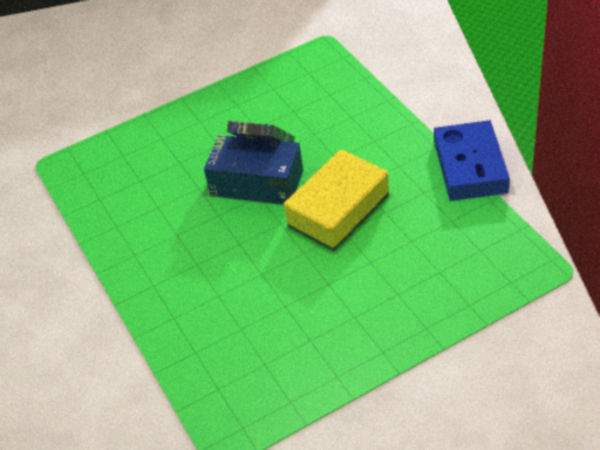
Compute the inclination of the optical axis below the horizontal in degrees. 47
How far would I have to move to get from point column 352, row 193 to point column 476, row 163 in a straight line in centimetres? 14.8
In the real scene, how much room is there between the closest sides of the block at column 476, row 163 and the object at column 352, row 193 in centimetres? 6.4
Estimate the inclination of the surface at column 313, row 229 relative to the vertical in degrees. 0
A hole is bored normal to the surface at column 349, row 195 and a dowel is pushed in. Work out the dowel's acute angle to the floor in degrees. 90
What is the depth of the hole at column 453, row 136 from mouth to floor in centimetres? 0.9
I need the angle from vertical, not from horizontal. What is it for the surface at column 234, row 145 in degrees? 90
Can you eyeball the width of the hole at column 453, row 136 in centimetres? 2.3
